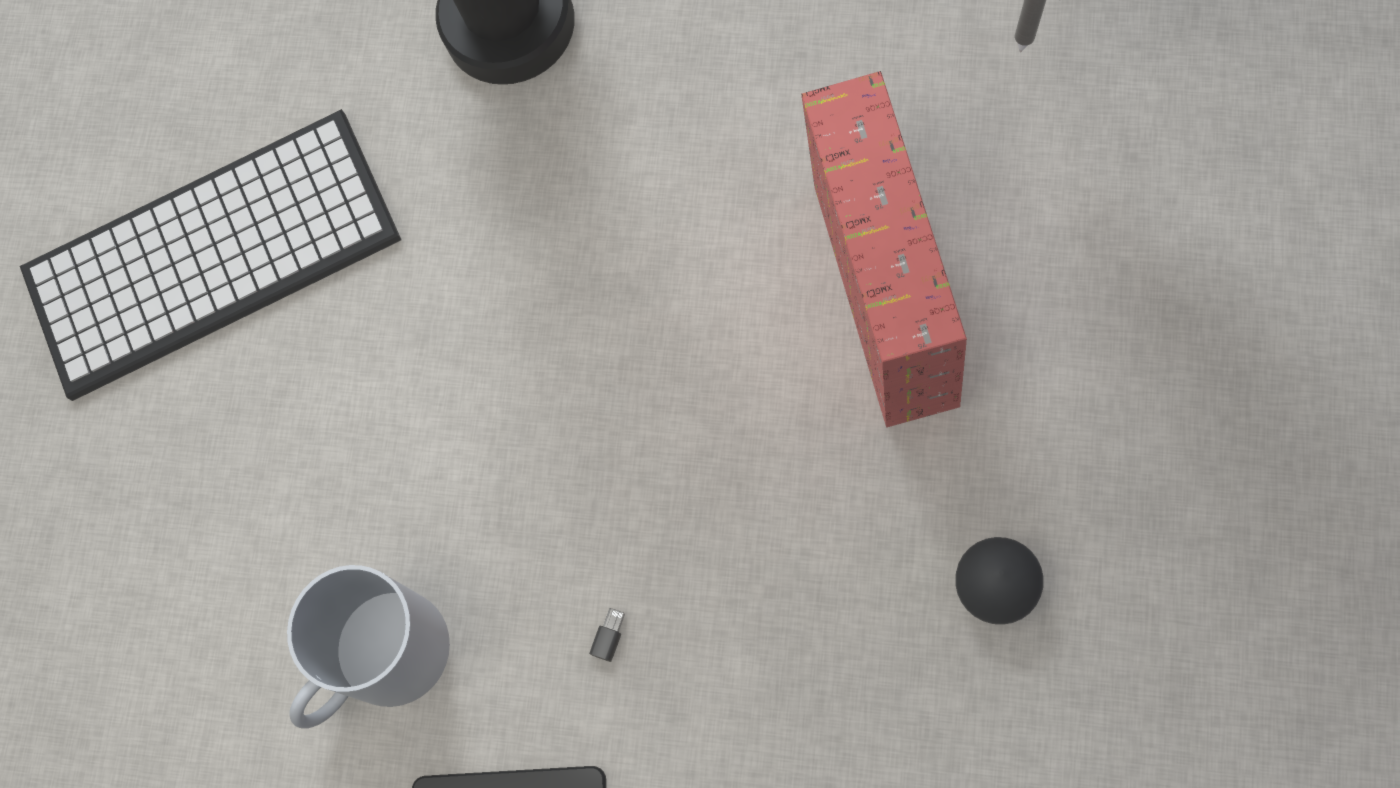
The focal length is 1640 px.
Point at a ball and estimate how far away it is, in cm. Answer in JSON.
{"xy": [999, 580], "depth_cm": 115.3}
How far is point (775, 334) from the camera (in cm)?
129.1
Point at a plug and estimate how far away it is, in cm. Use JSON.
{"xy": [608, 636], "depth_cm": 122.5}
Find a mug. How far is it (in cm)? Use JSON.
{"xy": [363, 641], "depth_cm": 125.8}
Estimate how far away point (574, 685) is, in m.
1.232
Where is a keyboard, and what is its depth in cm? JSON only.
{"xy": [208, 254], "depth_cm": 135.5}
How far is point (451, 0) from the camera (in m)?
1.374
